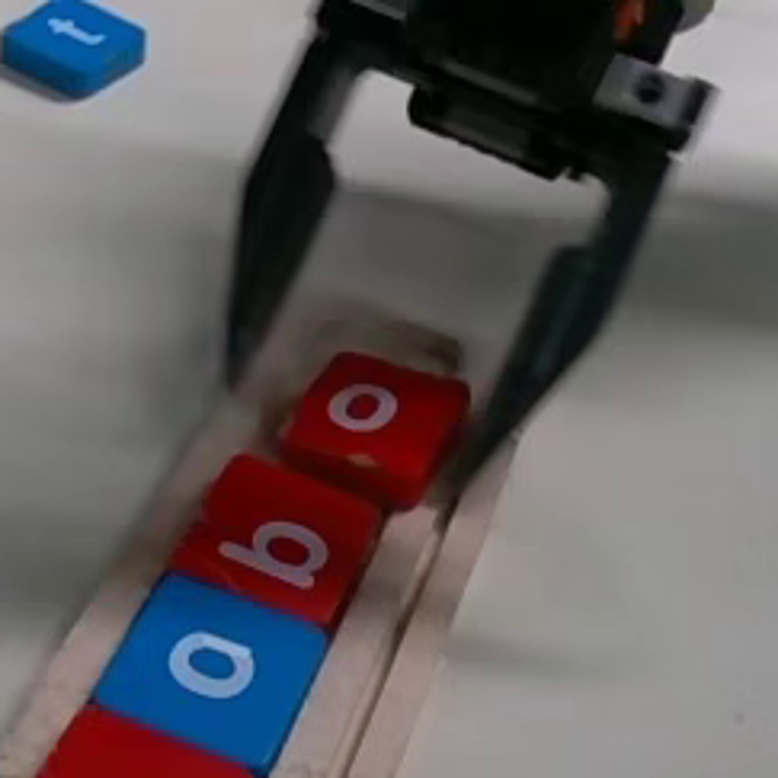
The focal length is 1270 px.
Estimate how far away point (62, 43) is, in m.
0.361
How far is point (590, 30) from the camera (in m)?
0.220
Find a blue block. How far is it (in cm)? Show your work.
Location: (216, 667)
Edges: (133, 628), (297, 710)
Apparent size = √((297 − 133)² + (710 − 628)²) = 183 px
Real size ≈ 3.3 cm
Depth = focal length × real size ÷ apparent size = 1270 × 3.3 ÷ 183 = 22.9 cm
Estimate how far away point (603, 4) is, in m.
0.219
